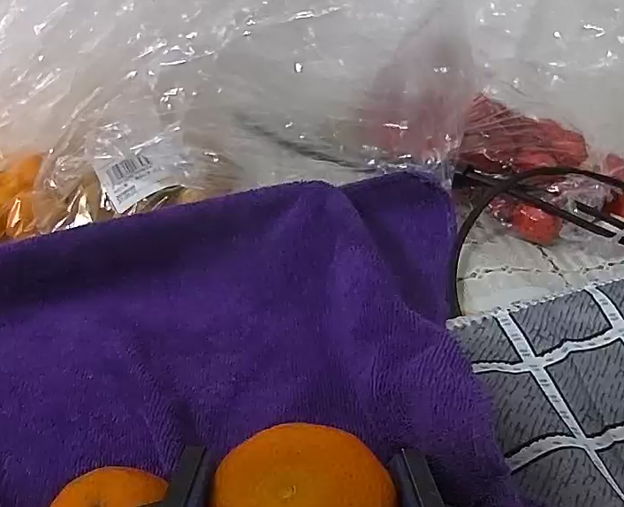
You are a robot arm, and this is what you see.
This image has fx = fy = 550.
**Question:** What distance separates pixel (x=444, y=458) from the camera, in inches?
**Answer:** It's 4.5 in away.

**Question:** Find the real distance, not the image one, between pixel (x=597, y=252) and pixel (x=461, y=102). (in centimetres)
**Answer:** I'd say 9.5 cm.

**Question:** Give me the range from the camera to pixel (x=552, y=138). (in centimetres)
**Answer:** Maybe 27.2 cm.

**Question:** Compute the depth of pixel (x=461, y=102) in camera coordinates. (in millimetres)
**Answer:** Estimated at 247 mm.

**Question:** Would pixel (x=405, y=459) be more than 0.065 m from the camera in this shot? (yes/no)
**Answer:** Yes.

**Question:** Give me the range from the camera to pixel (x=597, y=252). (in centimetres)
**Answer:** 22.9 cm, roughly.

